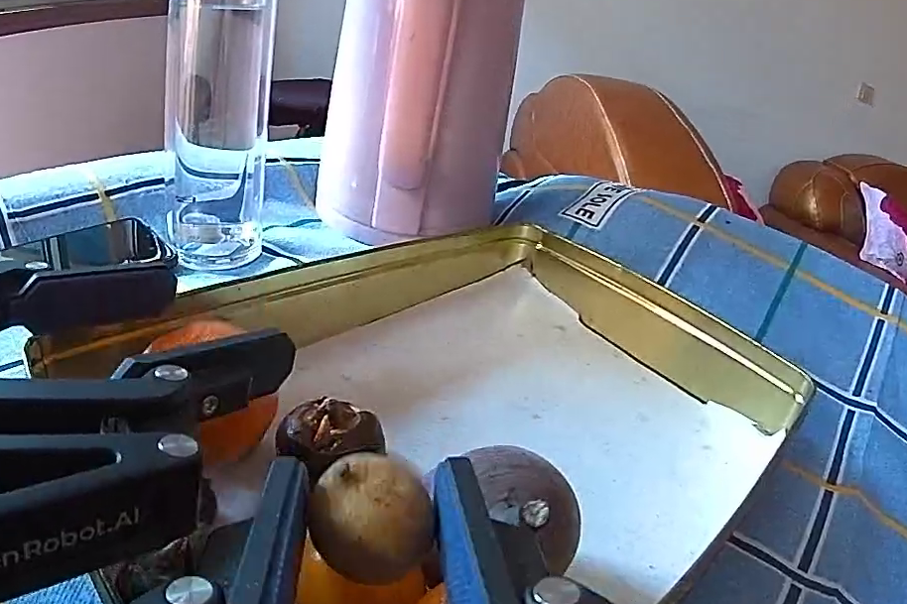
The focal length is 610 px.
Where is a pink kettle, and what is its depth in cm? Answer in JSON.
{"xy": [427, 55], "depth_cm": 30.8}
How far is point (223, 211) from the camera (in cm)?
35.8
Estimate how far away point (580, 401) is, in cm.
27.4
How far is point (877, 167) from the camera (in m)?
1.882
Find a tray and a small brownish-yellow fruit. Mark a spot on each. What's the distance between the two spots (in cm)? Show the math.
Tray: pixel (487, 336), depth ≈ 31.0 cm
Small brownish-yellow fruit: pixel (371, 511), depth ≈ 10.5 cm
Offset in the image plane ≈ 6.7 cm
Depth offset = 31.0 - 10.5 = 20.5 cm
Straight-line distance = √(offset in the image plane² + depth offset²) = √(6.7² + 20.5²) = 21.6 cm
